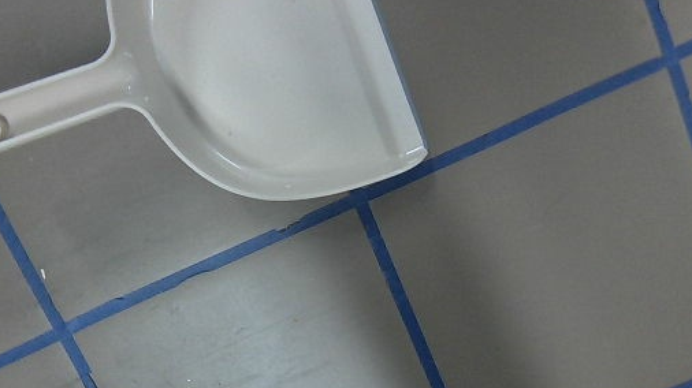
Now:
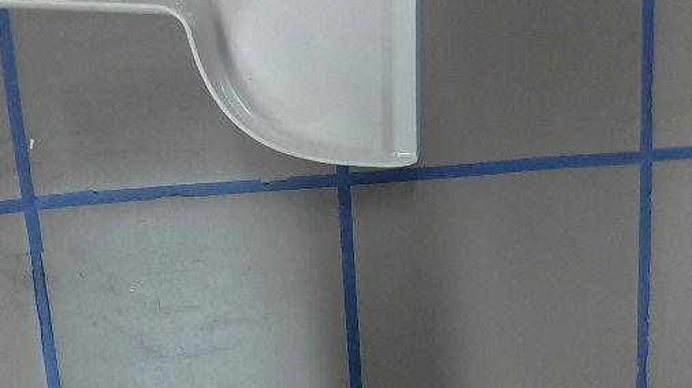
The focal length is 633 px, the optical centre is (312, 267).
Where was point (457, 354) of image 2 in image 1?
[536, 333]
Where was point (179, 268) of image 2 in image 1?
[227, 343]
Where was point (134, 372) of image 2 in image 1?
out of view
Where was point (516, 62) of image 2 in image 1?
[495, 11]
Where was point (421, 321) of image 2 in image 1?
[488, 313]
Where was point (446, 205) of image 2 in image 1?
[473, 186]
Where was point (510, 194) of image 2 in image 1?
[537, 151]
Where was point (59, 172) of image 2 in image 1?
[79, 291]
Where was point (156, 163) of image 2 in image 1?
[167, 248]
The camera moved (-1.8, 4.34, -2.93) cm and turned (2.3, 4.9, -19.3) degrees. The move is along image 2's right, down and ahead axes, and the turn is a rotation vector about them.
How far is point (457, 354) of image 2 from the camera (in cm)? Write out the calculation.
Same point in image 1: (536, 333)
Lens distortion: small
With the camera's turn undone = (536, 333) rotated by (-2.3, -4.9, 19.3) degrees = (441, 417)
Shift in y = 417 - 354 = 63 px
Pixels from centre = 417 - 267 = 150 px
Depth = (focal length * move down - pixels from centre * move ahead) / shift = (633 * 4.34 - 150 * (-2.93)) / 63 = (2747.22 - (-439.5)) / 63 = 3186.72 / 63 = 50.6 cm
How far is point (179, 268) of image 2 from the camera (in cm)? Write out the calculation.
Same point in image 1: (227, 343)
Lens distortion: small
With the camera's turn undone = (227, 343) rotated by (-2.3, -4.9, 19.3) degrees = (146, 328)
Shift in y = 328 - 268 = 60 px
Pixels from centre = 328 - 267 = 61 px
Depth = (focal length * move down - pixels from centre * move ahead) / shift = (633 * 4.34 - 61 * (-2.93)) / 60 = (2747.22 - (-178.73)) / 60 = 2925.95 / 60 = 48.8 cm
